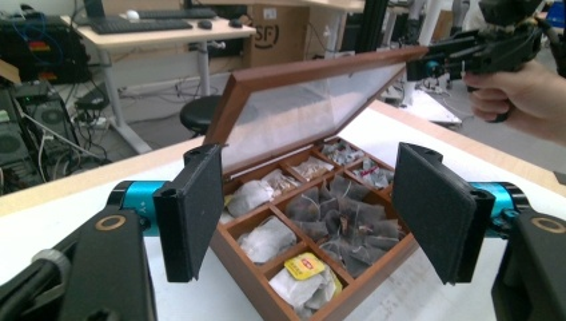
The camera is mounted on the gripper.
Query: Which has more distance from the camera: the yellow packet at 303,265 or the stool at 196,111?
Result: the stool
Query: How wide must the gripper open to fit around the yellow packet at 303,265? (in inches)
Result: 1.2 in
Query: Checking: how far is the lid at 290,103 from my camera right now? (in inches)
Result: 10.9 in
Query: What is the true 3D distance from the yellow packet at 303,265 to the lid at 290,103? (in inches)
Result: 6.0 in
